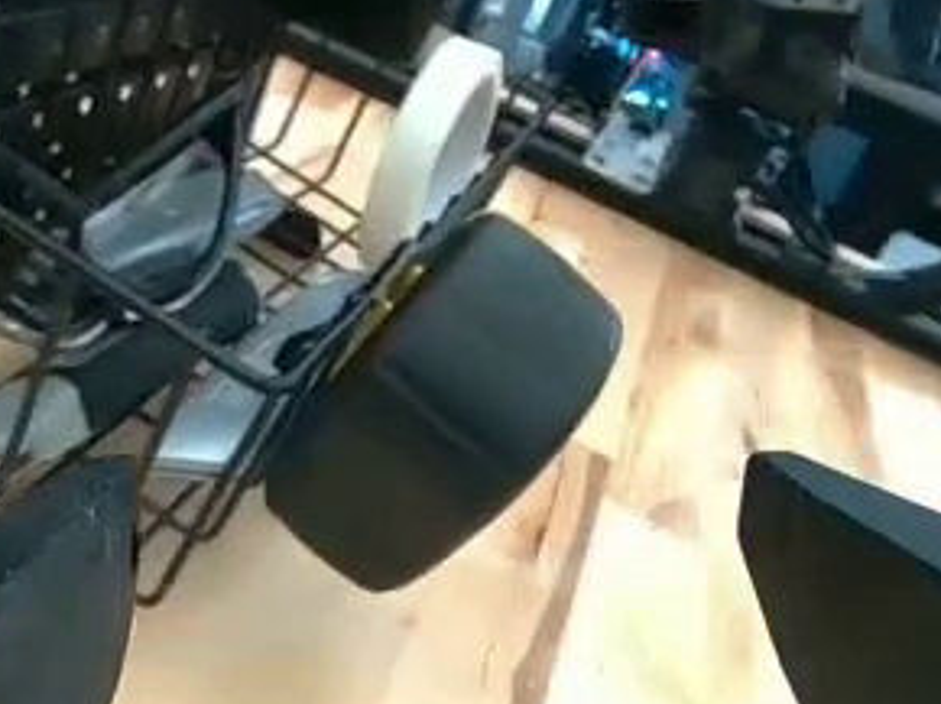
Grasp planning: width of the yellow-black tape measure located at [439, 390]? Answer: about 4.9cm
Find the distance between the yellow-black tape measure located at [439, 390] and the camera. Answer: about 22.7cm
How long is the yellow-black tape measure located at [439, 390] in actual size? Answer: about 9.3cm
